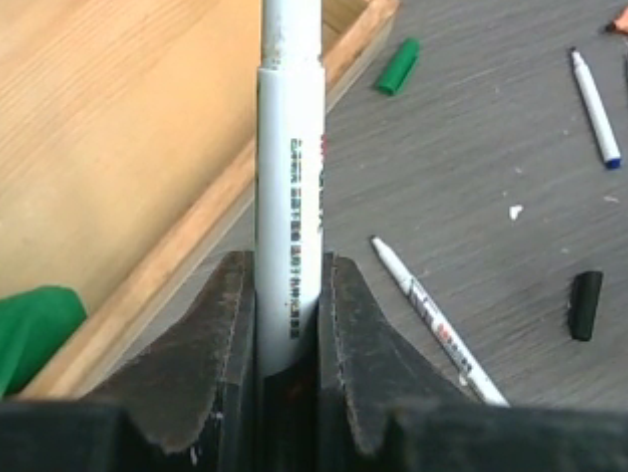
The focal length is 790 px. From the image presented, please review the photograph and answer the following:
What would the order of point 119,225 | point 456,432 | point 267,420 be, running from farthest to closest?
point 119,225 → point 267,420 → point 456,432

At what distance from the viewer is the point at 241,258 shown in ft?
0.464

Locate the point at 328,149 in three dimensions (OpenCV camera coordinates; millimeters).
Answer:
(8, -52, 473)

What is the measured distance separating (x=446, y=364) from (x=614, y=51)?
24.7 centimetres

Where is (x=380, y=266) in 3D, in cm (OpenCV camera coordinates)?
(3.8, 1.7, 45.8)

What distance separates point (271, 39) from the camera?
0.356 ft

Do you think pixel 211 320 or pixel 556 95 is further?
pixel 556 95

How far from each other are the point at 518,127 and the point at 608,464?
485 millimetres

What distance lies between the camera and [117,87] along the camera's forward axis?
0.457 meters

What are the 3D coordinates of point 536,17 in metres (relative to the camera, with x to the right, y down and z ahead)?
(0.150, -0.148, 0.525)

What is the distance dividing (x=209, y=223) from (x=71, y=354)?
0.091 meters

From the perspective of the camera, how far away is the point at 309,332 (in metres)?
0.120

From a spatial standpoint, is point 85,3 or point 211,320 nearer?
point 211,320

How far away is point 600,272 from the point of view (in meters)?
0.473

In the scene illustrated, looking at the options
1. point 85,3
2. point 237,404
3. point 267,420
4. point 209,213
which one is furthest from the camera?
point 85,3

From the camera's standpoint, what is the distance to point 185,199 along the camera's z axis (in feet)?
1.458

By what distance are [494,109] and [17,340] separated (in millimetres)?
314

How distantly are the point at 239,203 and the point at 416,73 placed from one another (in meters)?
0.155

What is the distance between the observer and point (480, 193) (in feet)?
1.577

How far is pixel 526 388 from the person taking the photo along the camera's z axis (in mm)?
451

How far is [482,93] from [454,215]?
0.285 feet

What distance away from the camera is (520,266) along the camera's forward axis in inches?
18.56

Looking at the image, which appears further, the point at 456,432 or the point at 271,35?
the point at 271,35
